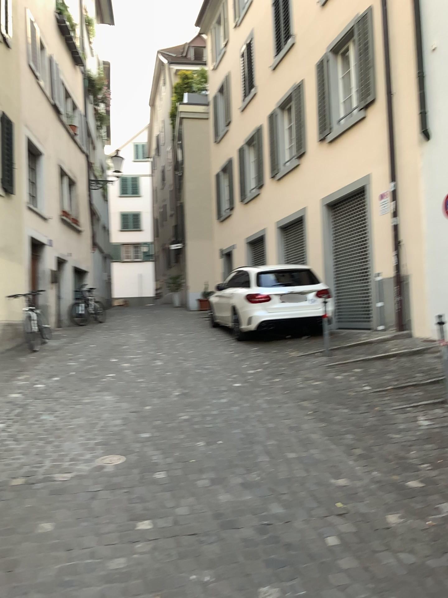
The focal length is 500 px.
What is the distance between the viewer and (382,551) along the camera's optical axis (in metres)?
2.36

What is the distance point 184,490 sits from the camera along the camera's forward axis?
3.01m

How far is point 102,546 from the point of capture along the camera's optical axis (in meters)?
2.43

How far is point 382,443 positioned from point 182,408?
6.10 feet

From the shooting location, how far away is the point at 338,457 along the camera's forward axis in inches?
137

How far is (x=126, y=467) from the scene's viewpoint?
3.36m

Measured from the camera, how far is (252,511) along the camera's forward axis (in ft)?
8.99

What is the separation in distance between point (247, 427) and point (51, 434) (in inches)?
62.5

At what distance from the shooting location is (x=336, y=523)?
2.61 m

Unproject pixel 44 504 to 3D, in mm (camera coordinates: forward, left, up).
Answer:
(2850, 1030, -1181)

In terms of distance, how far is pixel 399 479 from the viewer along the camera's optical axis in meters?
3.14

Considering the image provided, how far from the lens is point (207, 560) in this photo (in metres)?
2.30

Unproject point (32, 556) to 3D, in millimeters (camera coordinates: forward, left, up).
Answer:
(2361, 908, -1221)

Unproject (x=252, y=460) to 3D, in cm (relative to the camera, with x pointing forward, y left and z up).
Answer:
(347, -19, -113)
